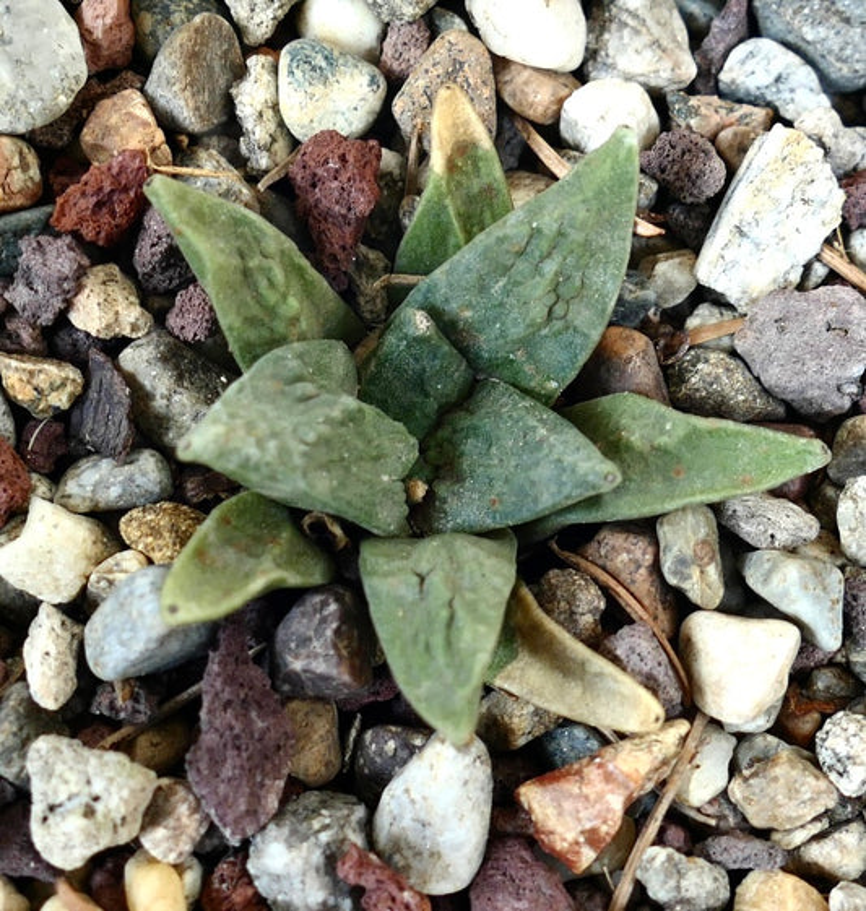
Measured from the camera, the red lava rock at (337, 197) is 8 inches away.
